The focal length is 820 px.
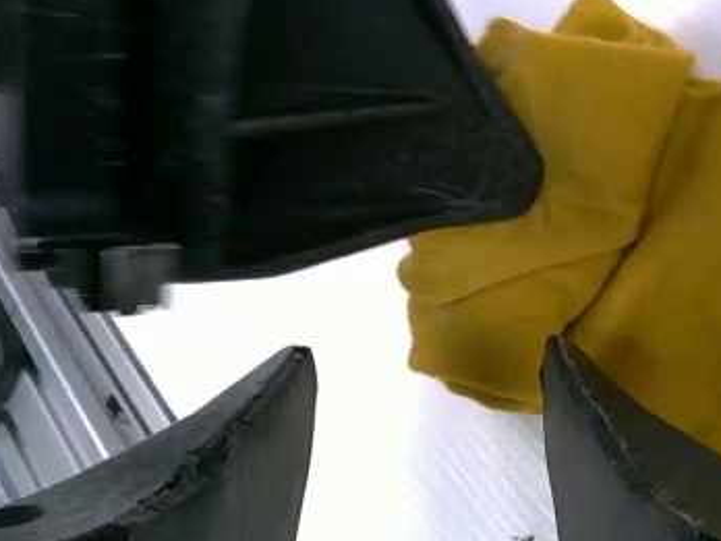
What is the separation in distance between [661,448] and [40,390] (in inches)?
12.38

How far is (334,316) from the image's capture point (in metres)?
0.244

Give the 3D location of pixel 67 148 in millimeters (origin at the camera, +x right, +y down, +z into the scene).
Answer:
(-32, -13, 93)

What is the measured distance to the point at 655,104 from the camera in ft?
0.502

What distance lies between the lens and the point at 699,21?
16.8cm

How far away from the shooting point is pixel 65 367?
0.341m

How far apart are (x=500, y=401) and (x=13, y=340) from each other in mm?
261

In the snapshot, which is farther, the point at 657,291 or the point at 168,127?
the point at 657,291

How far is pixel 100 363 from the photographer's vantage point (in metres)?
0.332

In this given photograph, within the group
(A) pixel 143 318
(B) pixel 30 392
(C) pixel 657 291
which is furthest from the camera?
(B) pixel 30 392

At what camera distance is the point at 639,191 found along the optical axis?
15.9 cm

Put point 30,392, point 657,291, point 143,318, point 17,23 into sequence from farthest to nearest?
point 30,392 > point 143,318 > point 657,291 > point 17,23

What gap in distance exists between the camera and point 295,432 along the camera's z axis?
0.132 meters

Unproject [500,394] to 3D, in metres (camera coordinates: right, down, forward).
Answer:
(0.031, 0.027, 0.177)

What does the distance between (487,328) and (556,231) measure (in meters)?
0.025

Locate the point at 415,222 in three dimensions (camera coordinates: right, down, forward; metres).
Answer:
(0.010, -0.008, 0.146)

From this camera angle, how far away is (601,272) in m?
0.165

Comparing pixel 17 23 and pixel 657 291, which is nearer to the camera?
pixel 17 23

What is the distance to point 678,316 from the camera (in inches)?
6.20

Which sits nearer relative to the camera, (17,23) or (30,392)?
(17,23)

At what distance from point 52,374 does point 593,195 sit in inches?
10.07

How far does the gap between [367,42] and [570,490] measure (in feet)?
0.243

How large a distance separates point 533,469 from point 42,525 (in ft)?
0.458
